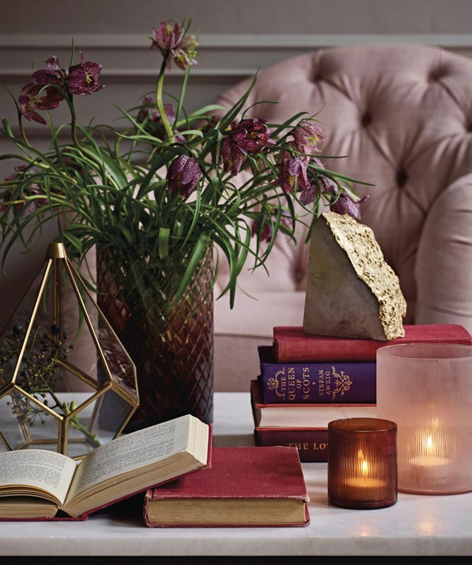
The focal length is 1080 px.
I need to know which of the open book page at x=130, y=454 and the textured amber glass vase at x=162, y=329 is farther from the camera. The textured amber glass vase
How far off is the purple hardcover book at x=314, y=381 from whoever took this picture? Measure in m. About 1.071 m
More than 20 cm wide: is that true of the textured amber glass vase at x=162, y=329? No
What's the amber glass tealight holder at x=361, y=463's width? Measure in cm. About 5.9 cm
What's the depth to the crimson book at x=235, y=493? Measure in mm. About 904 mm
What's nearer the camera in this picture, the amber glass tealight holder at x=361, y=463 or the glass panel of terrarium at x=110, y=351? The amber glass tealight holder
